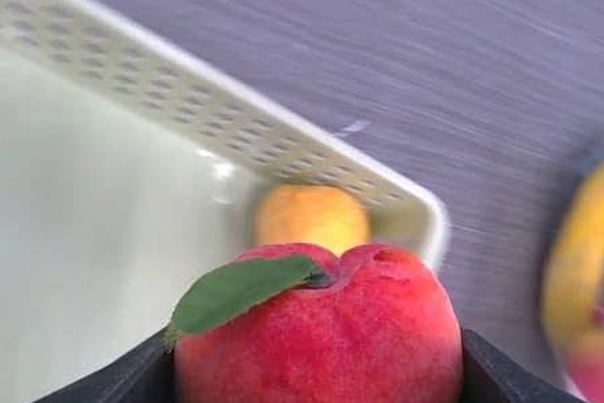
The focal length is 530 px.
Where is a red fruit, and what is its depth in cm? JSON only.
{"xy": [318, 398], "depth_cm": 10.4}
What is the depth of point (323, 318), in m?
0.110
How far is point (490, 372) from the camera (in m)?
0.107
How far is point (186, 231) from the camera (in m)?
0.292
